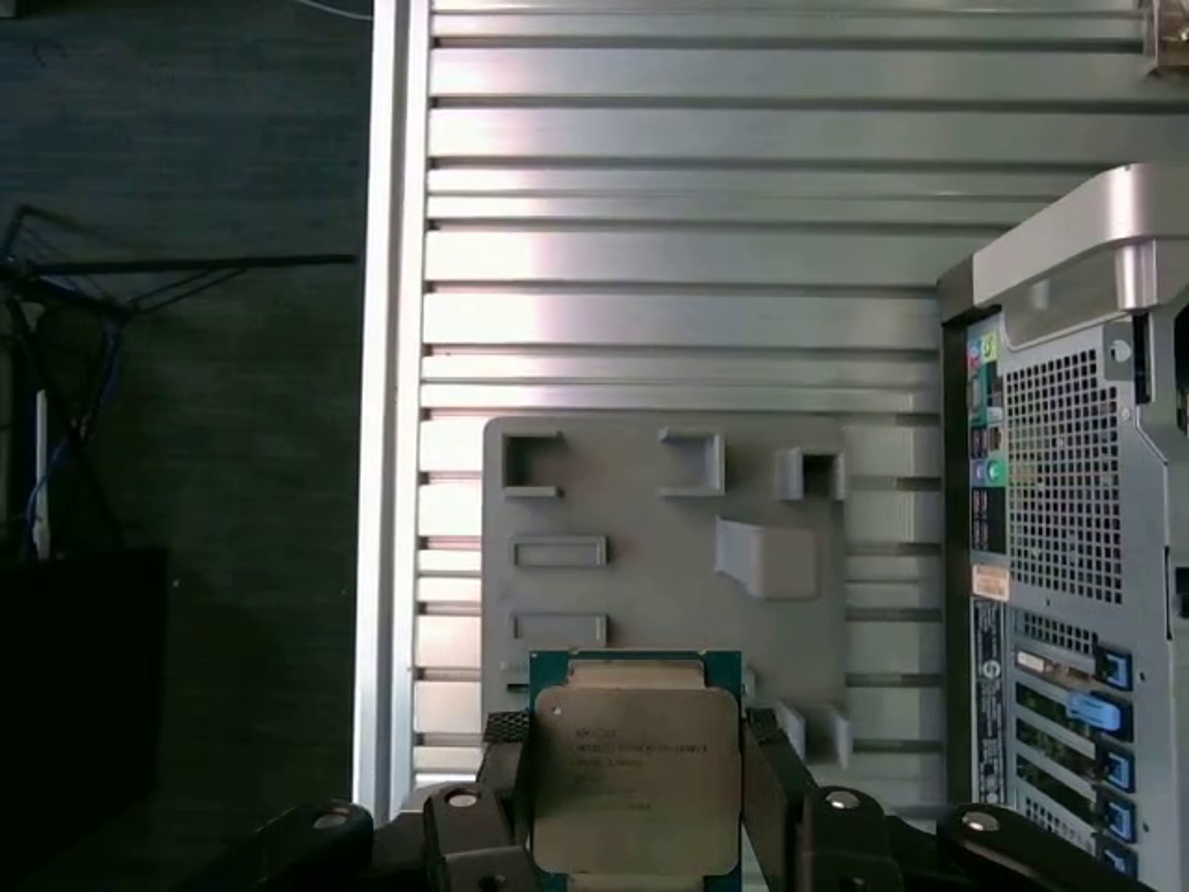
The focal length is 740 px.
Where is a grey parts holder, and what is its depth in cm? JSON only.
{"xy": [679, 543], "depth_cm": 44.4}
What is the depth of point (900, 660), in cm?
44.5
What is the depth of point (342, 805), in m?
0.11
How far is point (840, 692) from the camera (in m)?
0.44
